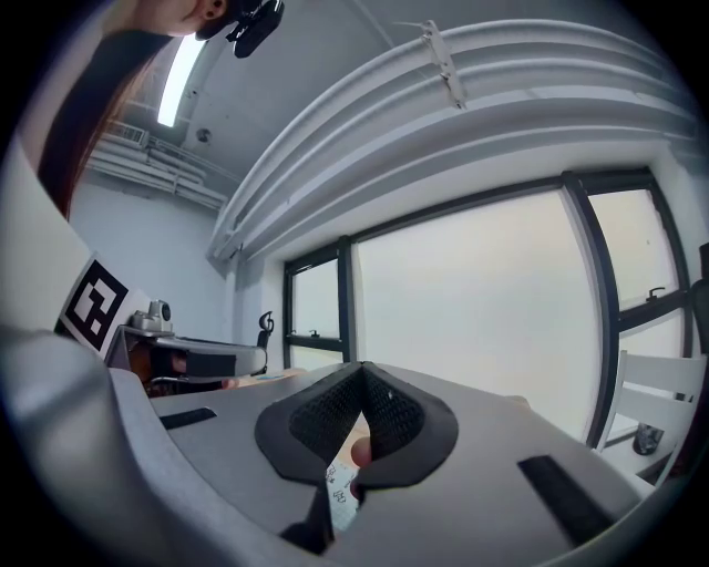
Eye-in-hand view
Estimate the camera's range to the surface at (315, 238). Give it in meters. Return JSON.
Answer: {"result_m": 1.40}
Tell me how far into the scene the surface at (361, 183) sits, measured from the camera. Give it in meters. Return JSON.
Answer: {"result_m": 1.01}
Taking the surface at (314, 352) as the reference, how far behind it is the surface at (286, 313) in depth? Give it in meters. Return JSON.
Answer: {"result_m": 0.29}
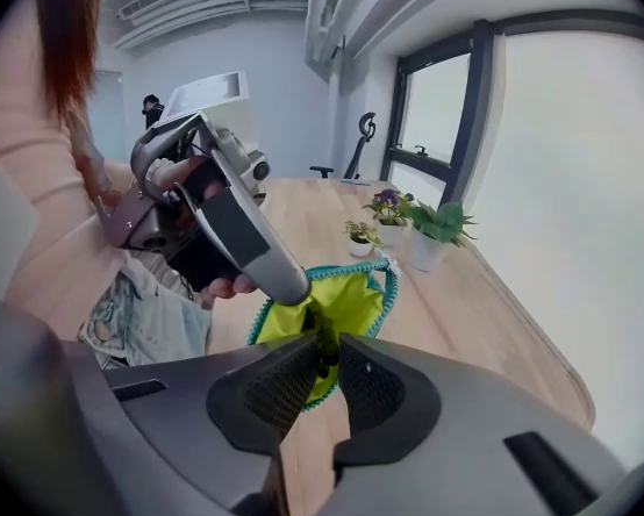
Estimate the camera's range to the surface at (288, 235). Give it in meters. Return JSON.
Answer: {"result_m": 0.50}
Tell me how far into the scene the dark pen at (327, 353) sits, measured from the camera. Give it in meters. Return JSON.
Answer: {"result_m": 0.11}
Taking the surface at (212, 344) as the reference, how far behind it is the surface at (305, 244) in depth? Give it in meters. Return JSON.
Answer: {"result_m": 0.22}
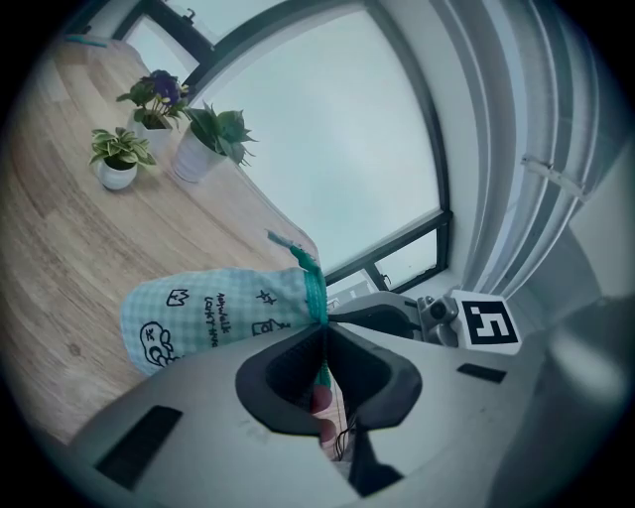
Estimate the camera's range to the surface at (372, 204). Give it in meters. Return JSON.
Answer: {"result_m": 1.03}
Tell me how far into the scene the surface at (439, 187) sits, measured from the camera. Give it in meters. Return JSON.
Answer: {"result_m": 0.95}
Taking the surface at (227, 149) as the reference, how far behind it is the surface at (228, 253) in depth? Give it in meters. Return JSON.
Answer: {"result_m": 0.07}
